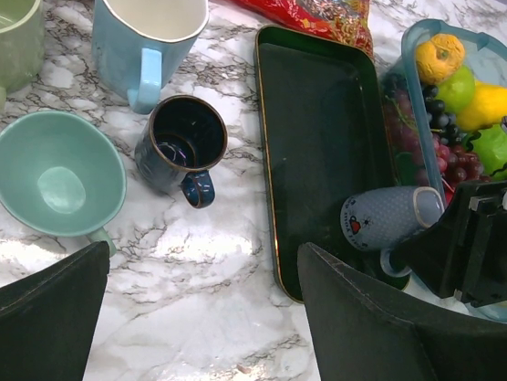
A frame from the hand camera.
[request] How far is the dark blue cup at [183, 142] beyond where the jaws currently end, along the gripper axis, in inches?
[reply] 7.0 inches
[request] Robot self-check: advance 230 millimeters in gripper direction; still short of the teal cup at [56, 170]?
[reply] nope
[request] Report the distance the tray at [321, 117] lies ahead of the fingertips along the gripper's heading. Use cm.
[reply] 28.6 centimeters
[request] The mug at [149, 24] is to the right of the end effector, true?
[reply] nope
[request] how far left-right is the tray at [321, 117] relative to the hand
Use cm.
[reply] right by 13.5 centimeters
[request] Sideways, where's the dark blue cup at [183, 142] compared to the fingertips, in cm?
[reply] left by 2.5 centimeters
